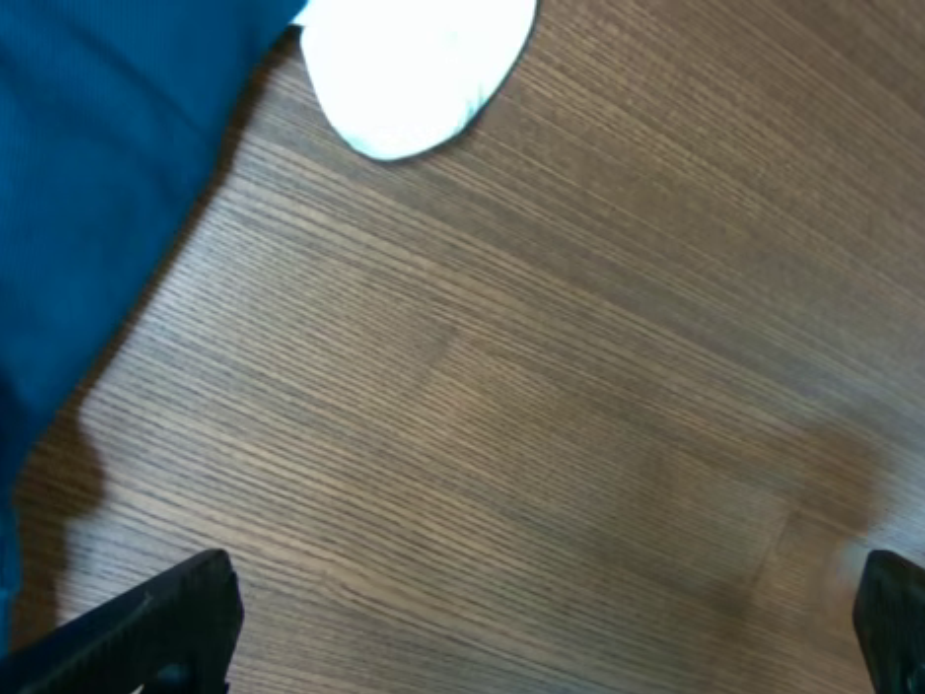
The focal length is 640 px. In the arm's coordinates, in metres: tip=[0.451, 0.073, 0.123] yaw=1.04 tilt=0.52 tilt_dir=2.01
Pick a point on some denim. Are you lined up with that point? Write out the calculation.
Denim: at (81, 89)
Spot straight below the gripper: (430, 440)
Offset right in the image ≈ -0.093 m
Offset up in the image ≈ 0.099 m
Image right, in the arm's axes = (cos(yaw), sin(yaw)) = (cos(1.04), sin(1.04)) = (0.506, 0.862)
Image up, in the arm's axes = (-sin(yaw), cos(yaw)) = (-0.862, 0.506)
Move = offset right · image right + offset up · image up = -0.093 · (0.506, 0.862) + 0.099 · (-0.862, 0.506) = (-0.132, -0.030) m
Target = tip + move = (0.451, 0.073) + (-0.132, -0.030) = (0.319, 0.043) m
Length of the move = √((-0.132)² + (-0.030)²) = 0.135 m
Lined up (within 0.02 m)? 0.135 ≥ 0.02, so no
